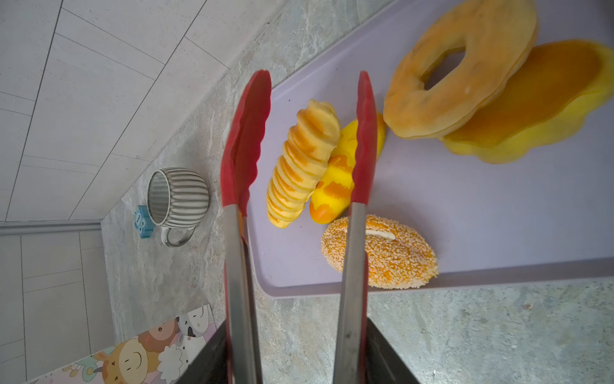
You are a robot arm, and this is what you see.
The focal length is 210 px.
Does a band rising from the image's bottom edge touch the striped loaf seen at (335, 186) before it touches the sesame bun?
Answer:
no
If the sesame bun were pushed farther away from the gripper in the camera view, which side of the gripper would it end up on, right or left?
Answer:
right
To spot the ribbed grey mug near the end of an edge-to-edge sweep of the photo, should the sweep begin at the left or right edge?
Answer:
right
Horizontally speaking, is the striped loaf seen at (335, 186) between the ribbed grey mug and the right edge of the image?
Answer:
yes
To slide the lilac tray seen at (481, 216) to the nearest side edge of the photo, which way should it move, right or left?
Answer:
right
In top-left-origin pixel coordinates, would checking whether the y of the striped loaf seen at (335, 186) exceeds the y of the sesame bun return true?
Answer:
no
